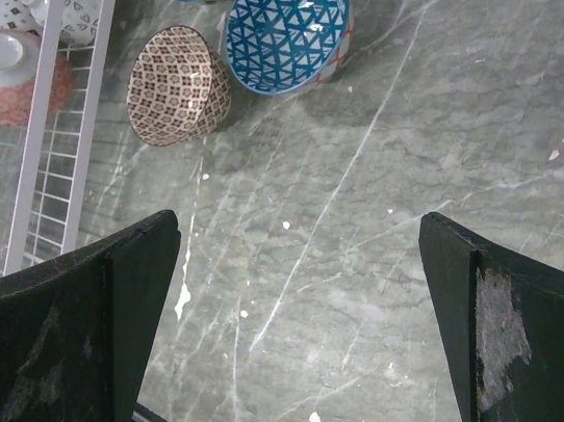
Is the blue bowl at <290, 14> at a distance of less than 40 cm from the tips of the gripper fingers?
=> Yes
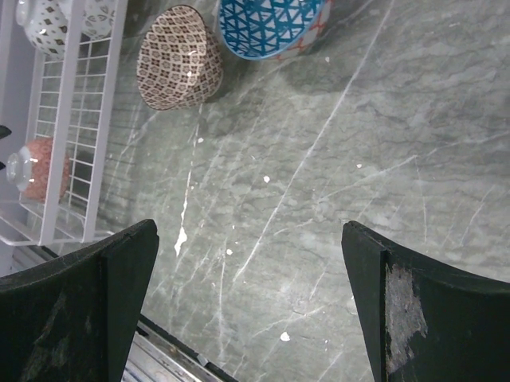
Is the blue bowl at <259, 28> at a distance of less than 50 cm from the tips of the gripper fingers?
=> Yes
